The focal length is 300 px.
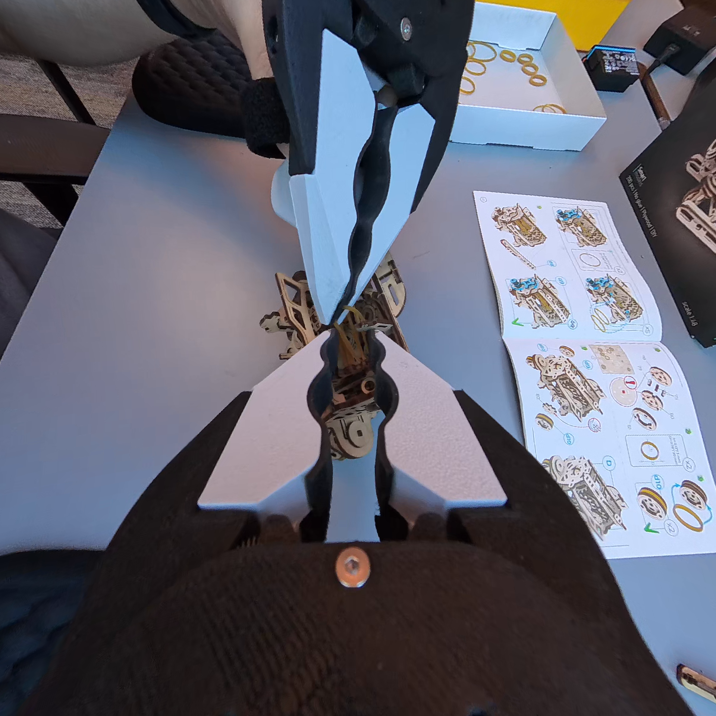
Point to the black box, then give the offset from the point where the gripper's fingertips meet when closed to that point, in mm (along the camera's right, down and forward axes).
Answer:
[674, 248], offset (287, -86, 117)

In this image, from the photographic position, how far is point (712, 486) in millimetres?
215

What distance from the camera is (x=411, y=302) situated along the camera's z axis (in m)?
0.240

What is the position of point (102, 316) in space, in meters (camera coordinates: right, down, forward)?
(-0.177, -0.029, 0.208)

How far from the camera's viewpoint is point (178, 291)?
221 mm

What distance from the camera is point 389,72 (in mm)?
126

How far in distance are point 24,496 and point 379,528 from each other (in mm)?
202

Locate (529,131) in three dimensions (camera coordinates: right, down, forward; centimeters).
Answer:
(17.4, -22.9, 30.5)

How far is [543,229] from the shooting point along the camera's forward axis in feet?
0.927

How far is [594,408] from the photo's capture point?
8.73 inches

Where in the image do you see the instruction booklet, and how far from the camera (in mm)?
(604, 371), 232 mm

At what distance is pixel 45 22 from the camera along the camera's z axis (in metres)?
0.211

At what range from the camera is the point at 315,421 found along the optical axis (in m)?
0.084

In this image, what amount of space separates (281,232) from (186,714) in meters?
0.262

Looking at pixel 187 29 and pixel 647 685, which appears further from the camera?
pixel 187 29

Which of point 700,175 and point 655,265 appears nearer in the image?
point 700,175

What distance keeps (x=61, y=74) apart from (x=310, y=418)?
0.954 metres

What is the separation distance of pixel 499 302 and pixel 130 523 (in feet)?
0.846

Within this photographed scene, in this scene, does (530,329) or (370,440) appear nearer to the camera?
(370,440)
